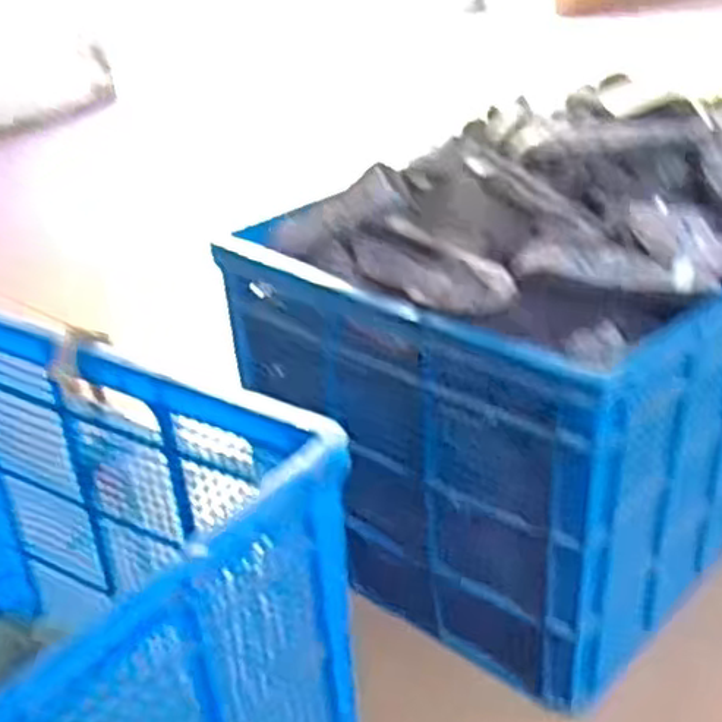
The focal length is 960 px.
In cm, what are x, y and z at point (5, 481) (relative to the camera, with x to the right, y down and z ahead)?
(-47.7, 16.6, 135.1)

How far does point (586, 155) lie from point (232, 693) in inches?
32.99

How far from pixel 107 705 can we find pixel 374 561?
0.737 meters

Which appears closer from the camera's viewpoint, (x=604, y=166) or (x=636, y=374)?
(x=636, y=374)

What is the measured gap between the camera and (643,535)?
3.952 feet

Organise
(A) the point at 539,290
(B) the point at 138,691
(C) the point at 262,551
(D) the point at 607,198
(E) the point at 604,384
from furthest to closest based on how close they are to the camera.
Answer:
(D) the point at 607,198 → (A) the point at 539,290 → (E) the point at 604,384 → (C) the point at 262,551 → (B) the point at 138,691

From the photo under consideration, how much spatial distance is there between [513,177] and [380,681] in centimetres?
69.7

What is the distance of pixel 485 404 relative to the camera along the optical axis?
1114 millimetres

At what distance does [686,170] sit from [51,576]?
1072 mm

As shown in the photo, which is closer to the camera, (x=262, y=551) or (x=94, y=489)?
(x=262, y=551)

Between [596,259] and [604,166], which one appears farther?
[604,166]

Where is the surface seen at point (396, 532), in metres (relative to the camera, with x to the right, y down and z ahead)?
(0.051, 0.243, 1.345)

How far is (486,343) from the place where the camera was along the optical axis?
1059 millimetres

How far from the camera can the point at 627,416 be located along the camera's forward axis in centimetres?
102.0

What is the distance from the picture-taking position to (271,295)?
52.64 inches

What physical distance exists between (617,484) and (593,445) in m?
0.092

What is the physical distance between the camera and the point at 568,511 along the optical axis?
3.530 ft

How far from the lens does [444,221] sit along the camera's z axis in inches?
50.74

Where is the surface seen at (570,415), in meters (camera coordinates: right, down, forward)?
(0.227, 0.058, 1.016)

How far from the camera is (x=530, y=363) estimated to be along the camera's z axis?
1032mm

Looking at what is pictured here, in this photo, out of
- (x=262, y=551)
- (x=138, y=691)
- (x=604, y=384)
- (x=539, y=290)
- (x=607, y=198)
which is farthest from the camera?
(x=607, y=198)

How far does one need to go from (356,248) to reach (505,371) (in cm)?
29.4

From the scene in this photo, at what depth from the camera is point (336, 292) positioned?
49.13 inches
